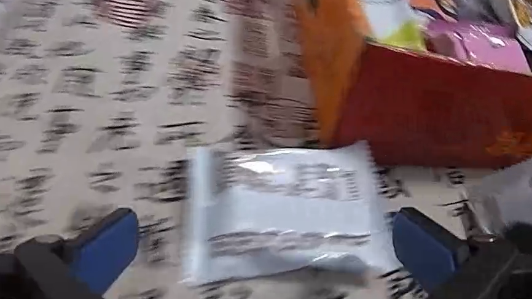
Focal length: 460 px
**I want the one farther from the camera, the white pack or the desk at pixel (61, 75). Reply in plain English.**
The desk is the more distant one.

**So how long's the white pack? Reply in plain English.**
It's 8.3 cm long.

